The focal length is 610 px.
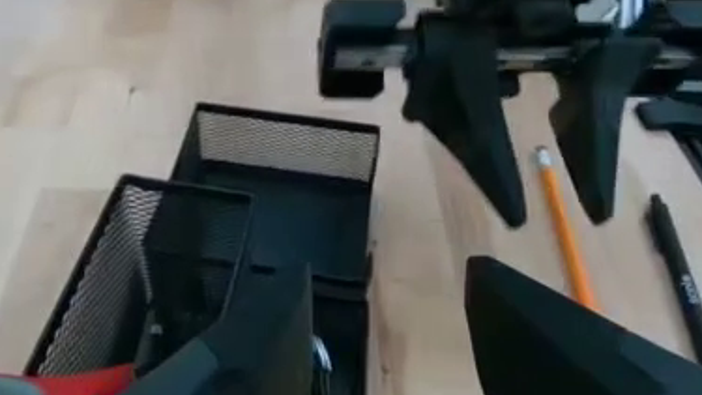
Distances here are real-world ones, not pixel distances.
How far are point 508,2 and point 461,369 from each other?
172mm

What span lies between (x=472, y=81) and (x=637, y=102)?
275 millimetres

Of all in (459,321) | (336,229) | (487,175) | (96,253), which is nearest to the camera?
(96,253)

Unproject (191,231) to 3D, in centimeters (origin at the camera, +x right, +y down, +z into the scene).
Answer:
(-6.2, 1.3, 23.3)

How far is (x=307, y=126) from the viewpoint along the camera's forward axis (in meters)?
0.34

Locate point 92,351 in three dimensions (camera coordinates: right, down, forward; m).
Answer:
(-0.093, 0.055, 0.216)

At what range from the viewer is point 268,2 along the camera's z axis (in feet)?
1.63

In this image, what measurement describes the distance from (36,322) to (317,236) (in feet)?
0.48

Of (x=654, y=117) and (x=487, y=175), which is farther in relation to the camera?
(x=654, y=117)

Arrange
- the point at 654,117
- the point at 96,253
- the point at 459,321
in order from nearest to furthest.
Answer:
the point at 96,253, the point at 459,321, the point at 654,117

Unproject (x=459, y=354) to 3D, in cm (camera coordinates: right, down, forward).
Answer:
(5.3, 7.7, 30.5)

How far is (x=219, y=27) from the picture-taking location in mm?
464

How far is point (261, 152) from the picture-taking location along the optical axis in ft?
1.16

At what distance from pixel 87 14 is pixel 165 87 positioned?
11.1 cm

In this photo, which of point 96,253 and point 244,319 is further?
point 96,253

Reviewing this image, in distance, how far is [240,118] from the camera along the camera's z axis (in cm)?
33.4

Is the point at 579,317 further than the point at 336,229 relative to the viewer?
No

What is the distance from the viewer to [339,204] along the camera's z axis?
354 mm

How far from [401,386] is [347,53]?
0.511 ft

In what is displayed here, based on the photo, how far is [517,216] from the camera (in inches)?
9.52

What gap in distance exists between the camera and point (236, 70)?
1.420 feet

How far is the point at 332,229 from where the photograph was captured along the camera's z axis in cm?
34.2

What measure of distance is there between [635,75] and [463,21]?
7.6 cm
